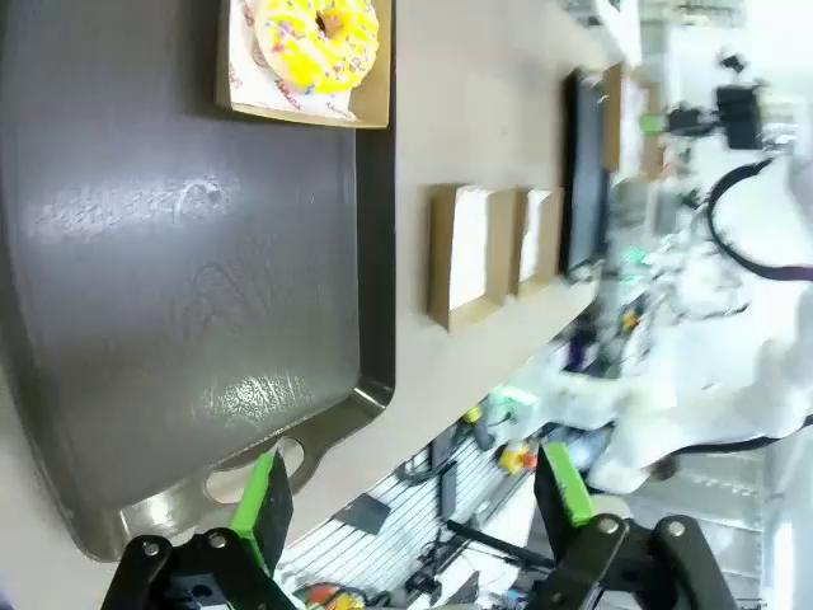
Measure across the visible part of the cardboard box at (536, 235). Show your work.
Real size ≈ 15.1 cm
Edges: (533, 291), (539, 189)
Size in pixels = √((539 − 533)² + (291 − 189)²) = 102 px
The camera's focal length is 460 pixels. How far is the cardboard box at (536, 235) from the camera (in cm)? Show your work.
Distance from the camera = focal length × real size ÷ size in pixels = 460 × 15.1 ÷ 102 = 68.1 cm
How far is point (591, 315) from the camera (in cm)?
247.3
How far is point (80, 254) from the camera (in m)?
0.194
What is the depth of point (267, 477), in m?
0.113
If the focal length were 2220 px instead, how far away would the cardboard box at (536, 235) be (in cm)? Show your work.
Distance from the camera = focal length × real size ÷ size in pixels = 2220 × 15.1 ÷ 102 = 328.6 cm
